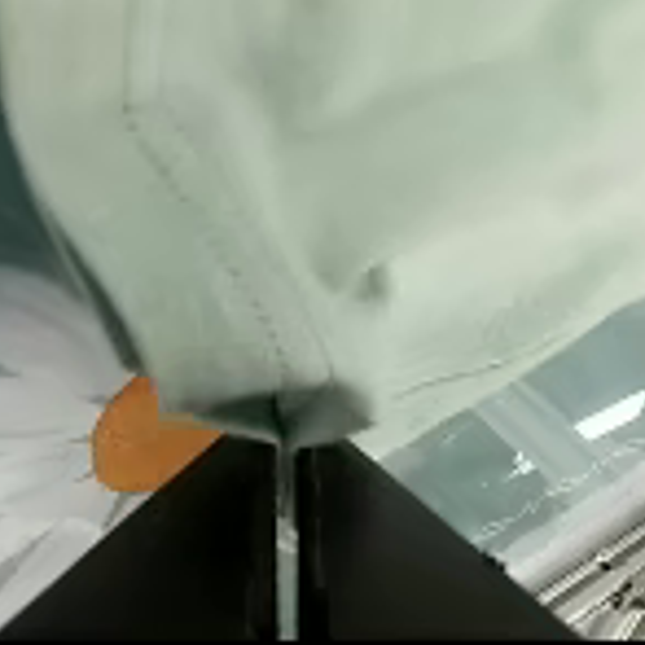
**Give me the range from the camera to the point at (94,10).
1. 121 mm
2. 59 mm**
1

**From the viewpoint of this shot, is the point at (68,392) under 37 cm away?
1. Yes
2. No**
1

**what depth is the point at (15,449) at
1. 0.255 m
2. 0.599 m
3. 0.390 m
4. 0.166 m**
4

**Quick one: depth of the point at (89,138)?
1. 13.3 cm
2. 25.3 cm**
1

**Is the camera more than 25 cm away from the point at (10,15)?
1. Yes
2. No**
2

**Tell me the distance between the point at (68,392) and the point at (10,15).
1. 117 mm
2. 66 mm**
2

